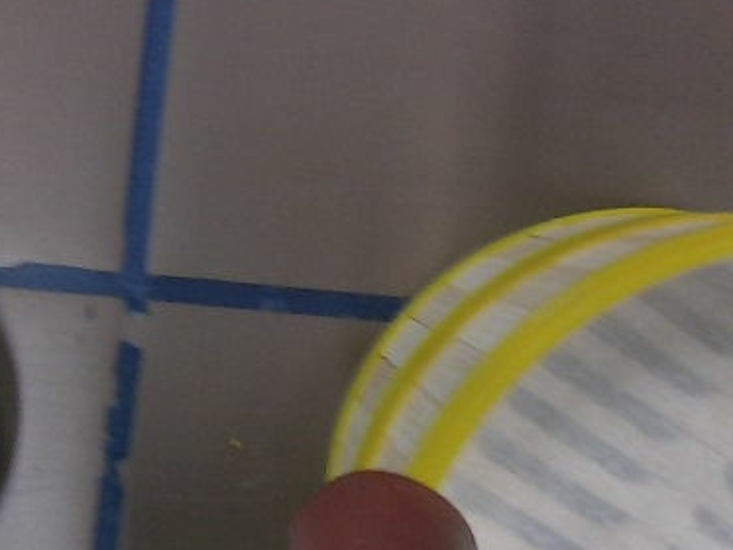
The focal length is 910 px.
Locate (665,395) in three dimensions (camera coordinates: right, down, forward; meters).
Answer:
(0.090, 0.037, 0.278)

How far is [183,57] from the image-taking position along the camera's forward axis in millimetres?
334

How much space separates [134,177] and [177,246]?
0.029 metres

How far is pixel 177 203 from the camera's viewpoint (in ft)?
1.103

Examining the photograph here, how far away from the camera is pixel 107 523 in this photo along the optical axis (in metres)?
0.339

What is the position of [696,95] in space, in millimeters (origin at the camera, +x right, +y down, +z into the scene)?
(127, -69, 364)

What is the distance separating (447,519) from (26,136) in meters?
0.235

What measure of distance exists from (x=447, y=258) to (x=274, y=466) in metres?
0.105

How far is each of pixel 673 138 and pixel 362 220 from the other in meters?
0.125

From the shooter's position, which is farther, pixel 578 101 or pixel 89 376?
pixel 578 101

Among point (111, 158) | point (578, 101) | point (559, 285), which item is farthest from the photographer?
point (578, 101)

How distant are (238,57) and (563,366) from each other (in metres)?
0.162

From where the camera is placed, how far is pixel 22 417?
0.332 m

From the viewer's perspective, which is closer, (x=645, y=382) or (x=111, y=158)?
(x=645, y=382)

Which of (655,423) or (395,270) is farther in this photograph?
(395,270)

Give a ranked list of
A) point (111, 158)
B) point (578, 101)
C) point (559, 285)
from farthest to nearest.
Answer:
1. point (578, 101)
2. point (111, 158)
3. point (559, 285)

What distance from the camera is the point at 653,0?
35.9 centimetres

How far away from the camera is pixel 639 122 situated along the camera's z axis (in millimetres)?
362

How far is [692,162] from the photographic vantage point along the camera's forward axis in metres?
0.366

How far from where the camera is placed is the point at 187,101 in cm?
33.5

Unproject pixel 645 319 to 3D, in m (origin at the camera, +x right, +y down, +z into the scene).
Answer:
(0.083, 0.013, 0.275)

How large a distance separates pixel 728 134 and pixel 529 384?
158 millimetres

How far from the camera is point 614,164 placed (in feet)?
1.184
